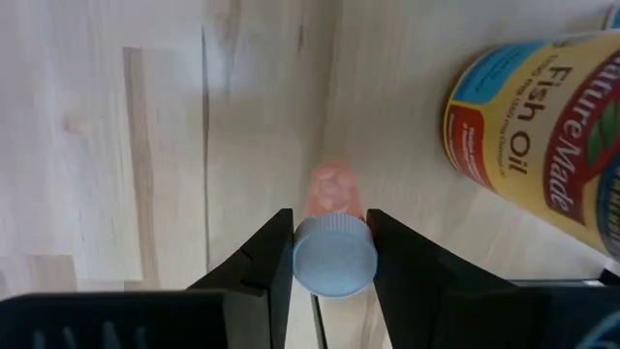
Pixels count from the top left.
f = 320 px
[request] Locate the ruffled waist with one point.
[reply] No ruffled waist in this image.
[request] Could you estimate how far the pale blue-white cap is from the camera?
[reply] About 3.6 in.
